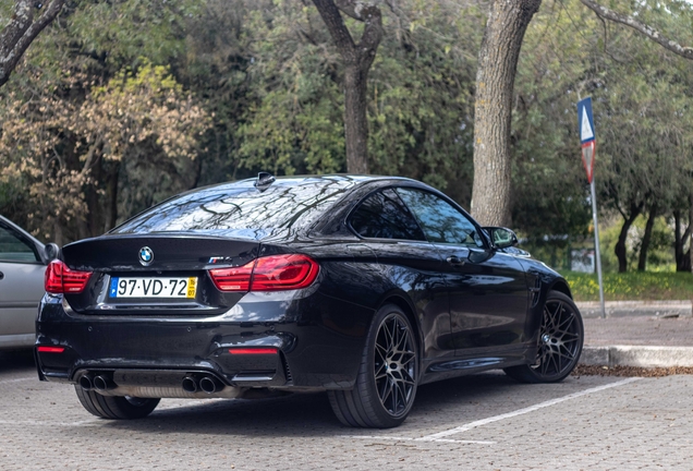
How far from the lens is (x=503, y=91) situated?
1252 cm

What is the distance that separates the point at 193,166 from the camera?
27.5m

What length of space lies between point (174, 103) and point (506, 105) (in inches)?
521

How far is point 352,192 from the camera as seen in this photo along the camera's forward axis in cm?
696

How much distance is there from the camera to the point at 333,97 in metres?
24.4

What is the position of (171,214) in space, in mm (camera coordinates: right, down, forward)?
(-1106, -134, 6941)

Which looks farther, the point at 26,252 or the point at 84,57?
the point at 84,57

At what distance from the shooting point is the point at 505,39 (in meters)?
12.4

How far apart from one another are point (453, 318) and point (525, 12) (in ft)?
20.1

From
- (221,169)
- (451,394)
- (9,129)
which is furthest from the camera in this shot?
(221,169)

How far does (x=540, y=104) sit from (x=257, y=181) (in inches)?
775

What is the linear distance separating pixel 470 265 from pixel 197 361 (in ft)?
7.79

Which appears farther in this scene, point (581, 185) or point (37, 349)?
point (581, 185)

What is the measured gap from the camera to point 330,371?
20.1 feet

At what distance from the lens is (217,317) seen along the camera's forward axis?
600 centimetres

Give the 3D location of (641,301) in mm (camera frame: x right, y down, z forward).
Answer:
(5531, 1237, 20594)

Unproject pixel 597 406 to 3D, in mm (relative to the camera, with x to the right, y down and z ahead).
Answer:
(1693, 1150, 7398)

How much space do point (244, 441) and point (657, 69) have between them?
21728 mm

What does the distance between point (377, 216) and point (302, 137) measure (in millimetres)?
17578

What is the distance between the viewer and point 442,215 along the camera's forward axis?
786cm

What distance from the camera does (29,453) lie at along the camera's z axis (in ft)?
19.5

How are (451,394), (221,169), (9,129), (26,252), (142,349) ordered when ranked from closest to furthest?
(142,349)
(451,394)
(26,252)
(9,129)
(221,169)

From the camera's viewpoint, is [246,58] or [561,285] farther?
[246,58]
